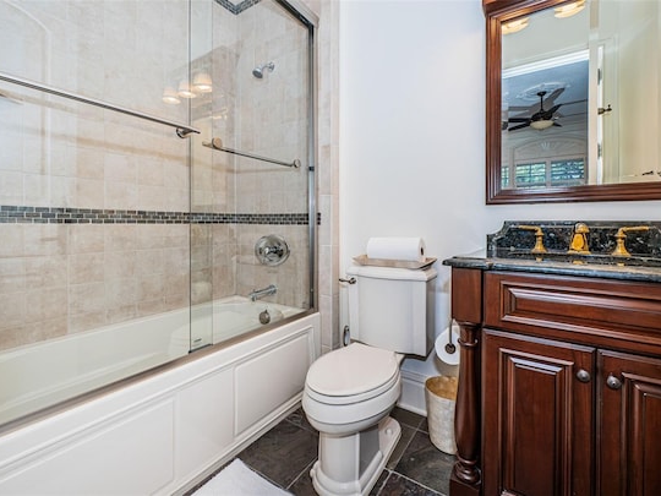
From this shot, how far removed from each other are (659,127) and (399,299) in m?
1.17

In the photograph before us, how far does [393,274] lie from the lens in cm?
147

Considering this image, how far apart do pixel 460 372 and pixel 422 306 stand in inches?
15.5

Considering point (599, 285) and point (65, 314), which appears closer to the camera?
point (599, 285)

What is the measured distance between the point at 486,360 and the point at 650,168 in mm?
959

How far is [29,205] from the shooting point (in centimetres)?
144

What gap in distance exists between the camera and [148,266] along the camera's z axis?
6.02ft

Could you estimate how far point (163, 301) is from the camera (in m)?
1.89

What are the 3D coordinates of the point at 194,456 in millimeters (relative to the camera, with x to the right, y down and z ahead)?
(-534, 818, 1236)

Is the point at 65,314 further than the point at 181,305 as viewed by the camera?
No

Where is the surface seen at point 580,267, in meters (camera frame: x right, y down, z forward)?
(0.69, 0.05, 0.83)

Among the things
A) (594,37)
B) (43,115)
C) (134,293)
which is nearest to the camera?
(594,37)

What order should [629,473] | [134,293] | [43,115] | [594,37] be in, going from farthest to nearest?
1. [134,293]
2. [43,115]
3. [594,37]
4. [629,473]

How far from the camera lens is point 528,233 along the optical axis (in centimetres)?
132

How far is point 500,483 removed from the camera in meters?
0.99

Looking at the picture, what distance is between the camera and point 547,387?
35.3 inches

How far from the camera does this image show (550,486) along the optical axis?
90 centimetres

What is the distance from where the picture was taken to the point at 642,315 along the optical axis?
2.50ft

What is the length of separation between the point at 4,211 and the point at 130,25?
3.74ft

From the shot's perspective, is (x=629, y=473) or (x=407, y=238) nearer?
(x=629, y=473)

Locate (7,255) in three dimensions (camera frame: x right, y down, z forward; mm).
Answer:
(-1392, 33, 1386)

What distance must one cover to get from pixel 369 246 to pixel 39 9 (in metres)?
1.84

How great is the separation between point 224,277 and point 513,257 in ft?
5.15
